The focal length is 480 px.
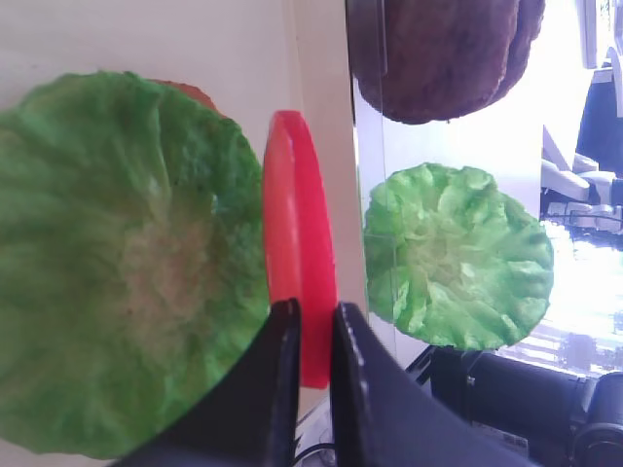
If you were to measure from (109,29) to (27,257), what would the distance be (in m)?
0.081

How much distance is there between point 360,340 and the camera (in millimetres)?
95

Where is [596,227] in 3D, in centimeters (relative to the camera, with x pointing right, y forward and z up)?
(72.9, 123.8, -3.7)

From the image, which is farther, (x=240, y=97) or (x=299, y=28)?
(x=299, y=28)

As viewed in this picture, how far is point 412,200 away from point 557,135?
0.776 metres

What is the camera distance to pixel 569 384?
41.2 centimetres

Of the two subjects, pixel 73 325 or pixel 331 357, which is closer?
pixel 331 357

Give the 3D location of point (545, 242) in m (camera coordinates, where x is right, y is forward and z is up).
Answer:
(0.122, 0.251, -0.016)

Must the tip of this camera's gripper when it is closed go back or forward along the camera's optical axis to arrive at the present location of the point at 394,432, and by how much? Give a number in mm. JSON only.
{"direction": "back", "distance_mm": 56}

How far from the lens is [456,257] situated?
280 millimetres

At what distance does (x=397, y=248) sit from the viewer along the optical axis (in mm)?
295

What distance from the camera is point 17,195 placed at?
12.6 centimetres

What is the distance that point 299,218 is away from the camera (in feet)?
0.353

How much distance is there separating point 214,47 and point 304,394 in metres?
0.167

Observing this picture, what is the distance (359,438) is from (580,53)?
1.125 meters

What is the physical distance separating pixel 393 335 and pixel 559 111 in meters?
0.778

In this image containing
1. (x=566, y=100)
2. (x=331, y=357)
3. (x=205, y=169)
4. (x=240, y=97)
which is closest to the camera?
(x=331, y=357)

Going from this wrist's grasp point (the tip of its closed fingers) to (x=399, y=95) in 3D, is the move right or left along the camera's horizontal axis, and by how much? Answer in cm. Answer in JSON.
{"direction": "right", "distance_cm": 4.3}

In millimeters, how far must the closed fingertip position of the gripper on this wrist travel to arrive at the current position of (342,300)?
145

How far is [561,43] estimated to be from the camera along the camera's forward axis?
84.2cm

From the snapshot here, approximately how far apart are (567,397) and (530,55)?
30.8cm

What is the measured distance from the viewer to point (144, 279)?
6.25 inches

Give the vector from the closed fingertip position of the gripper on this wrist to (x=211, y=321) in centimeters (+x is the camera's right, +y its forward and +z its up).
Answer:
(-3.9, 6.1, -1.3)

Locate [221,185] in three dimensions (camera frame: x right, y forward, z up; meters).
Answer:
(-0.035, 0.181, 0.010)

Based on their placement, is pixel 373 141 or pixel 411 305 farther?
pixel 411 305

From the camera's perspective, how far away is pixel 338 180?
0.806 feet

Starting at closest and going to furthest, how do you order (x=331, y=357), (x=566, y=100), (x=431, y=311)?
(x=331, y=357) → (x=431, y=311) → (x=566, y=100)
